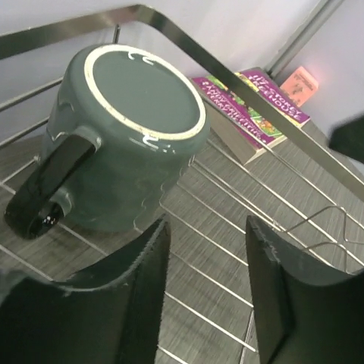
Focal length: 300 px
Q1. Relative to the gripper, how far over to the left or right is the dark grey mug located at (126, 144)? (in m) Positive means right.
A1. -0.039

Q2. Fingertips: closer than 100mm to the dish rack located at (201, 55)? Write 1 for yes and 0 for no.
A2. 0

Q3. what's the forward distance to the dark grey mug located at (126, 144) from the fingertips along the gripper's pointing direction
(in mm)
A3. 20

